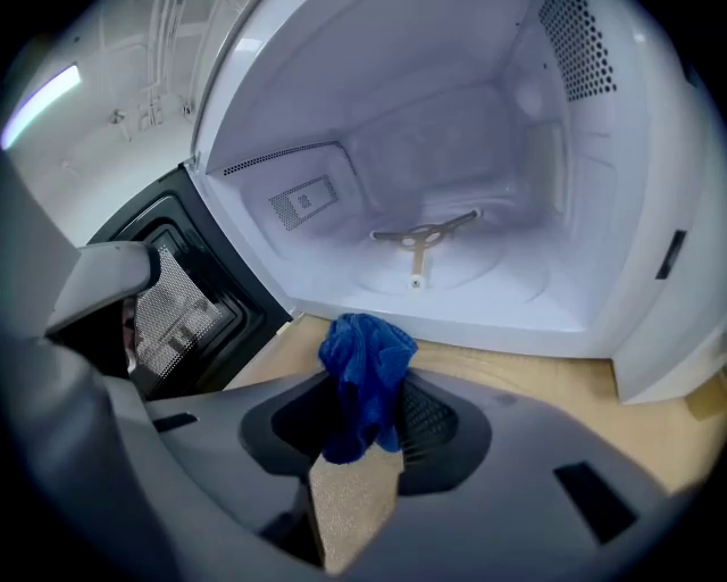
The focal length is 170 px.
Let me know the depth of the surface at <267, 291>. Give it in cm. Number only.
20.6
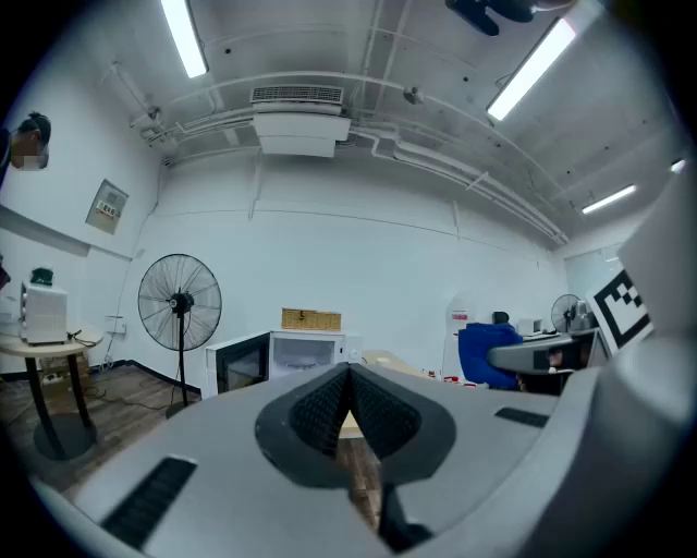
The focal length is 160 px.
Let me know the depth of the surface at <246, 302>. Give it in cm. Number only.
156.2
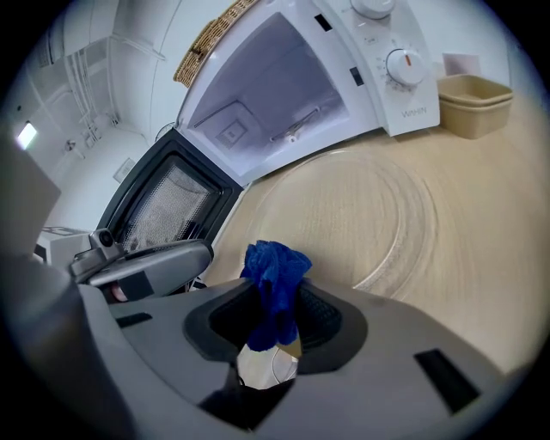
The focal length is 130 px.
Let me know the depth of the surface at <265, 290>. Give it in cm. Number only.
9.1
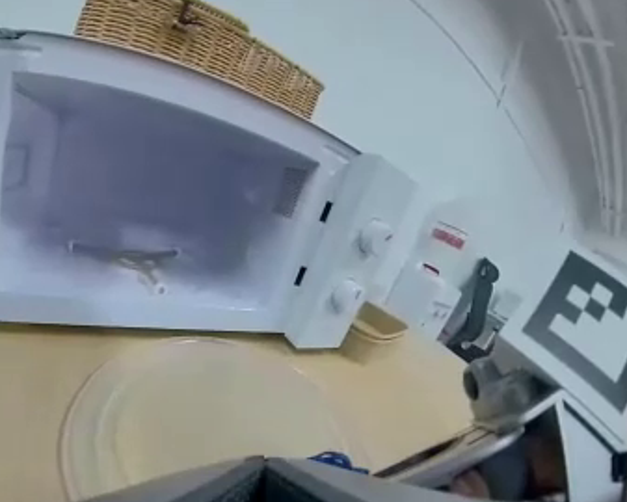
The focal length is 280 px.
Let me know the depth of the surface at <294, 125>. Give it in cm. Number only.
27.0
